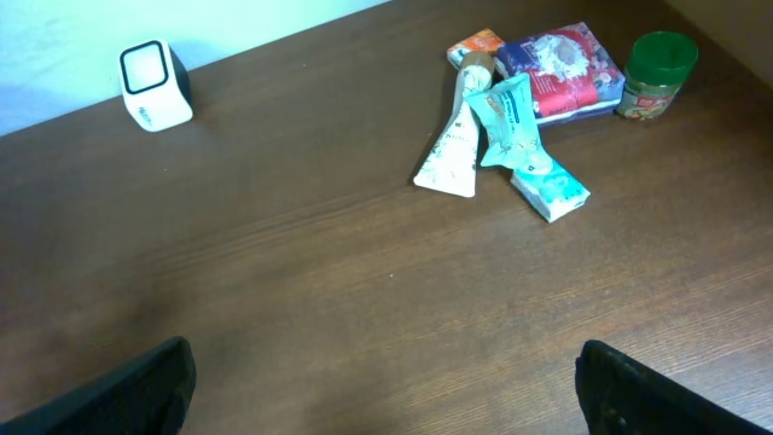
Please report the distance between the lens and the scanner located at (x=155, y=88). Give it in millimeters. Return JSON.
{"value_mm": 620}
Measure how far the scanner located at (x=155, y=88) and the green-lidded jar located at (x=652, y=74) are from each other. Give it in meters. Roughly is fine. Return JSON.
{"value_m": 0.70}
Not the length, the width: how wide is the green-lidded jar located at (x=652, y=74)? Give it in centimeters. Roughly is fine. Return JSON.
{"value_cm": 7}
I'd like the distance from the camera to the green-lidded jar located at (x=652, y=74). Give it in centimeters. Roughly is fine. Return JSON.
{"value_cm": 45}
